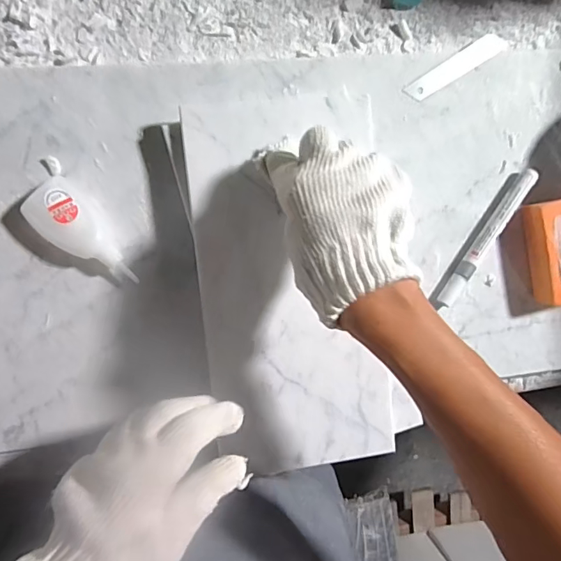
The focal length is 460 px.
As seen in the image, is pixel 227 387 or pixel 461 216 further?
pixel 461 216

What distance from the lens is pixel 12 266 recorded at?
1.223ft

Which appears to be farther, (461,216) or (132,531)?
(461,216)

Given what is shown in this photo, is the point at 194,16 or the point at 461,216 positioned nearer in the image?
the point at 194,16

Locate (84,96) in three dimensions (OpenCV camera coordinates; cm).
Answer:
(-15.5, -14.6, 36.6)

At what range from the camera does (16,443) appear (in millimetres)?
386

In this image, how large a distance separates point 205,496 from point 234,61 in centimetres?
33.6

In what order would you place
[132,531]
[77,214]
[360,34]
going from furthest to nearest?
[360,34] → [77,214] → [132,531]

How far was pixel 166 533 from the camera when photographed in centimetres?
26.6

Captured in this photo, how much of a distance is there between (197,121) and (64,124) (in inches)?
4.29

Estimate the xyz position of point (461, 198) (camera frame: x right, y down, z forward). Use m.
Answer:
(0.166, -0.076, 0.424)

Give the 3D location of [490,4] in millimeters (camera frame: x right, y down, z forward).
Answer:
(193, -254, 425)

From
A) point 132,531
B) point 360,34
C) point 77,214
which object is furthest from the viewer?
point 360,34

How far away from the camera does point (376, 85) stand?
0.399 m

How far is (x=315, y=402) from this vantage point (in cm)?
38.8

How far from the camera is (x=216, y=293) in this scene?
0.367 meters

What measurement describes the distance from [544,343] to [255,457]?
30.1cm

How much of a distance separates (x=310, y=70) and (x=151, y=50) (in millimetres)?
134

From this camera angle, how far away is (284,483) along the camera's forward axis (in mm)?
438

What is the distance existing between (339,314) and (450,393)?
7.5cm

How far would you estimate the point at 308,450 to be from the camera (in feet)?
1.288

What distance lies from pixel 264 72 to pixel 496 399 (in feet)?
1.007

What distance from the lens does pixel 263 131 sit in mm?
363
